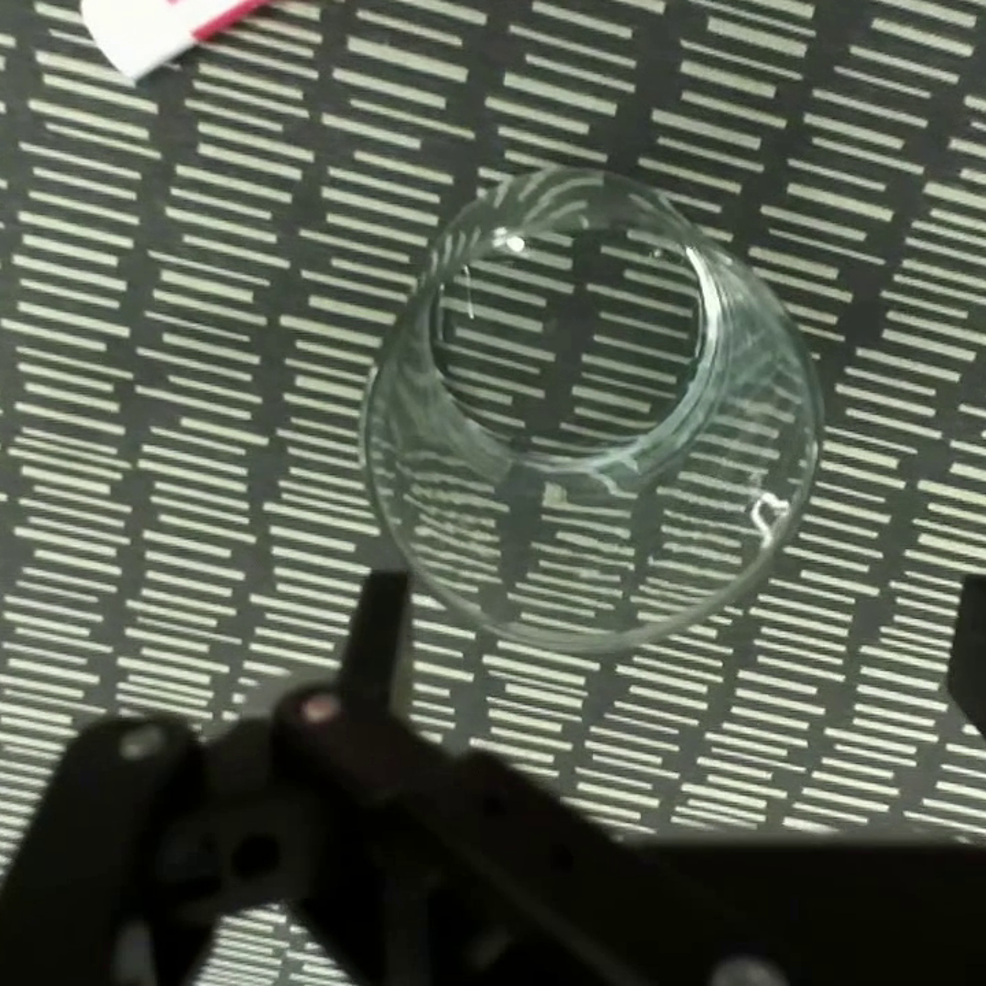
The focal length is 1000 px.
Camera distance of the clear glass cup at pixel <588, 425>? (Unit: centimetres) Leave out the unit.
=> 26
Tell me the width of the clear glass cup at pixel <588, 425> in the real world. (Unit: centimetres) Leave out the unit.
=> 12
